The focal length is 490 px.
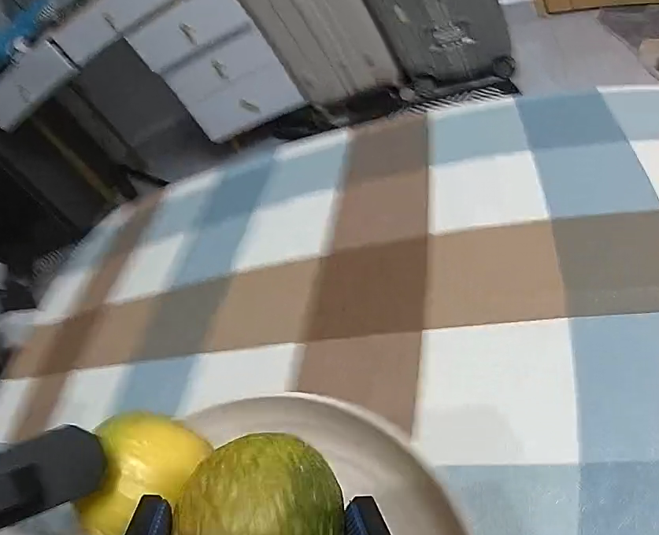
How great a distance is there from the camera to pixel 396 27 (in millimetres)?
1243

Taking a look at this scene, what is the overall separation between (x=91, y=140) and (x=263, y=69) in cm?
98.6

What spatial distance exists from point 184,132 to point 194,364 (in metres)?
1.94

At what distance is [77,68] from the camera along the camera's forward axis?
1321mm

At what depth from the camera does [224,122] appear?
1523 mm

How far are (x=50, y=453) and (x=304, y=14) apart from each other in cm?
136.6

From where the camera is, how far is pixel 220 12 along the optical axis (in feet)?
4.07

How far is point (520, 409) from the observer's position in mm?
172

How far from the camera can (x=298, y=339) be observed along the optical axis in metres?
0.25

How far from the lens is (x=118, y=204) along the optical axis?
189.1 cm

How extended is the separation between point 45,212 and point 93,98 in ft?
1.83

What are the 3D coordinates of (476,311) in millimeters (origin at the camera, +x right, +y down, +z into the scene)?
(67, 17, 214)

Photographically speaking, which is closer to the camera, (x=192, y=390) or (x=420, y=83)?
(x=192, y=390)

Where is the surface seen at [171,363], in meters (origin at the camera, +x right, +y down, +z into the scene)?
(-0.096, 0.057, 0.280)

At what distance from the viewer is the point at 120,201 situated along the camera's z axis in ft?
6.23

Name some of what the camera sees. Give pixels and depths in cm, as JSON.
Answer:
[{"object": "wrinkled green fruit", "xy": [259, 525], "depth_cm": 9.2}]

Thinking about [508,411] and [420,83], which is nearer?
[508,411]

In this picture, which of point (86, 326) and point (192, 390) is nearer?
point (192, 390)
